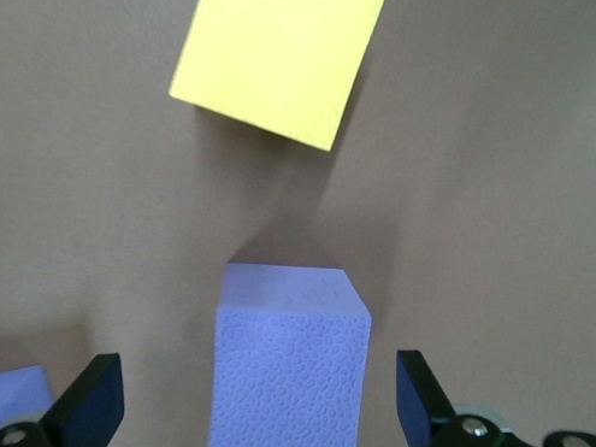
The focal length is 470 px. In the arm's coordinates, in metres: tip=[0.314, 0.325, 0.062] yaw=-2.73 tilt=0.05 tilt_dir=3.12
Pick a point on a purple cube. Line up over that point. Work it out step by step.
Purple cube: pixel (288, 358)
Going straight down, the gripper lands at: (260, 349)
Error right in the picture ≈ 0.010 m
Error up in the picture ≈ -0.003 m
Picture right, in the arm's axes = (cos(yaw), sin(yaw)) = (cos(-2.73), sin(-2.73)) = (-0.916, -0.400)
Picture up, in the arm's axes = (-sin(yaw), cos(yaw)) = (0.400, -0.916)
Move = error right * picture right + error up * picture up = 0.010 * (-0.916, -0.400) + (-0.003) * (0.400, -0.916) = (-0.010, -0.001) m
Goal = tip + move = (0.314, 0.325) + (-0.010, -0.001) = (0.304, 0.324) m
Distance to move = sqrt((-0.010)^2 + (-0.001)^2) = 0.010 m
Lined up before the move (within 0.02 m)? 0.010 < 0.02, so yes
